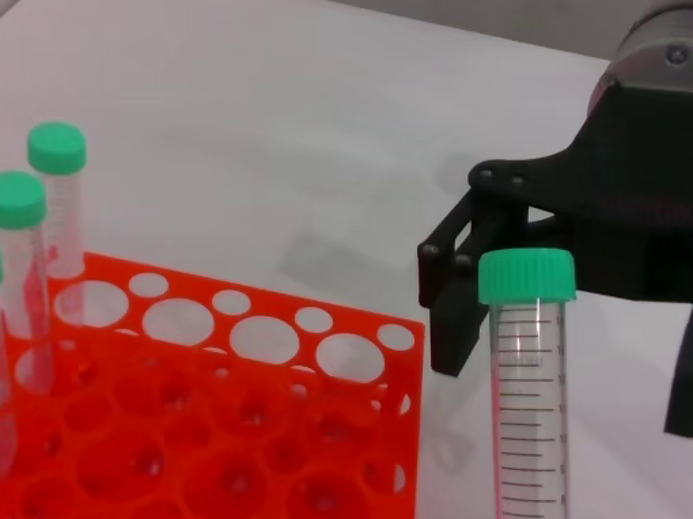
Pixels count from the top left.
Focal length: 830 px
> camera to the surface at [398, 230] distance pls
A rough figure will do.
Seen from the camera, the surface at [398, 230] lies at a depth of 51 centimetres.
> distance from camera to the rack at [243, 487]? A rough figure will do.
The rack at [243, 487] appears at a camera distance of 30 centimetres.
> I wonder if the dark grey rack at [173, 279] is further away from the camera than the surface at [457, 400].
I don't see any dark grey rack in this image.
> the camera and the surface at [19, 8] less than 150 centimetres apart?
Yes
